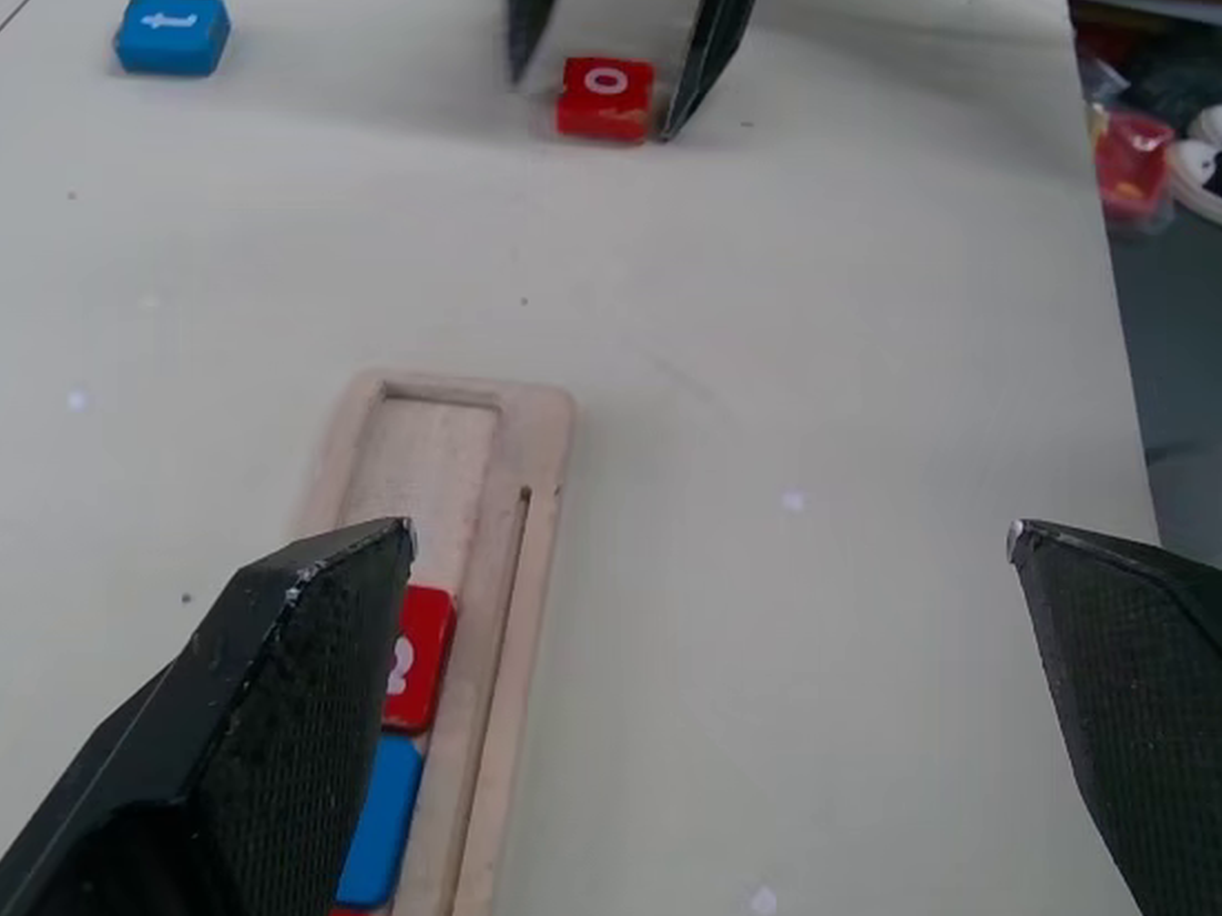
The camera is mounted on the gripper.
how wide would u say the red block near [606, 96] is
In inches, please. Leave out the unit.
1

Need the closer of the red block near [606, 96] and the wooden tray near [460, 455] to the camera.
wooden tray

